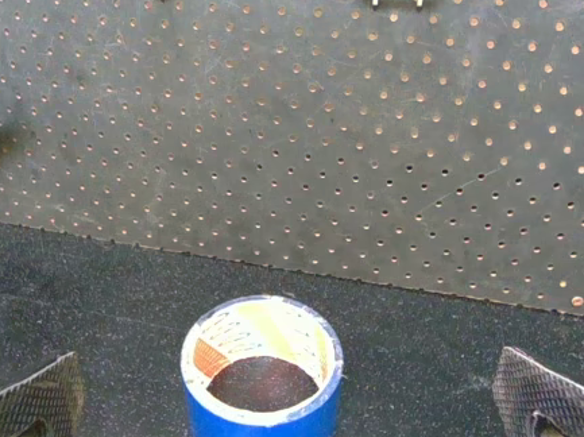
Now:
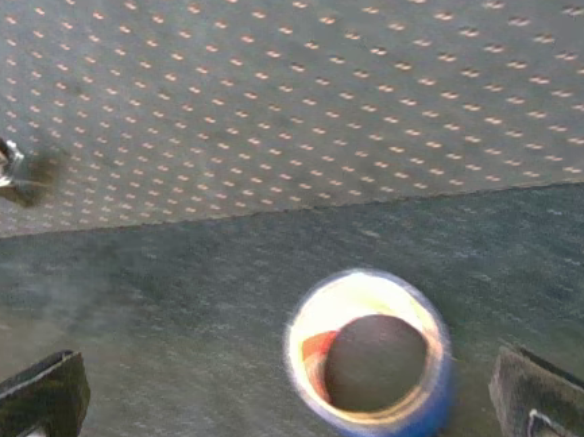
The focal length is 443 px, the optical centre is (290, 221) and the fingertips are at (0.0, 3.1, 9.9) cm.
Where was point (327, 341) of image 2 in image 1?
[217, 366]
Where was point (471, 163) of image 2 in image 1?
[392, 255]
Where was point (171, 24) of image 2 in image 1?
[188, 51]
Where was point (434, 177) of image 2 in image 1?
[357, 259]
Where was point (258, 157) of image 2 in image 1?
[210, 193]
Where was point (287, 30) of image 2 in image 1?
[278, 87]
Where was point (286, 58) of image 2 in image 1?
[270, 110]
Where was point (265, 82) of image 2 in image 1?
[244, 125]
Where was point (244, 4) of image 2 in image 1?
[253, 55]
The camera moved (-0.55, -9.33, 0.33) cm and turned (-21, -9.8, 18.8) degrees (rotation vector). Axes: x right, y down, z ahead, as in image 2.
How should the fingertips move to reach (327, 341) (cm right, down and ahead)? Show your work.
Match in image 1: (217, 366)
Lens distortion: small
With the camera's turn undone = (217, 366) rotated by (21, 9.8, -18.8) degrees = (316, 203)
Shift in y = 203 − 341 = -138 px
Pixels from centre = 203 − 221 = -18 px
Depth = (focal length × move down − pixels from centre × move ahead) ÷ shift = (443 × (-9.33) − (-18) × 0.33) ÷ (-138) = (-4133.19 − (-5.94)) ÷ (-138) = -4127.25 ÷ (-138) = 29.9 cm
Right of the camera = (x − centre x) × depth ÷ focal length = (327 − 290) × 29.9 ÷ 443 = 2.5 cm
Down from the camera = (y − centre y) × depth ÷ focal length = (341 − 221) × 29.9 ÷ 443 = 8.1 cm
Offset = (right, down, depth) − fingertips = (2.5, 8.1, 29.9) − (0.0, 3.1, 9.9) = (2.5, 5.0, 20.0) cm
Between the fingers? no
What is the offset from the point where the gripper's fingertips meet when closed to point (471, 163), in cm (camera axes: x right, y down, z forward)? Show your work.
Match in image 1: (392, 255)
Lens distortion: small
With the camera's turn undone = (392, 255) rotated by (21, 9.8, -18.8) degrees = (461, 35)
Shift in y = 35 − 163 = -128 px
Pixels from centre = 35 − 221 = -186 px
Depth = (focal length × move down − pixels from centre × move ahead) ÷ shift = (443 × (-9.33) − (-186) × 0.33) ÷ (-128) = (-4133.19 − (-61.38)) ÷ (-128) = -4071.81 ÷ (-128) = 31.8 cm
Right of the camera = (x − centre x) × depth ÷ focal length = (471 − 290) × 31.8 ÷ 443 = 13.0 cm
Down from the camera = (y − centre y) × depth ÷ focal length = (163 − 221) × 31.8 ÷ 443 = -4.2 cm
Offset = (right, down, depth) − fingertips = (13.0, -4.2, 31.8) − (0.0, 3.1, 9.9) = (13.0, -7.3, 21.9) cm
Between the fingers? no
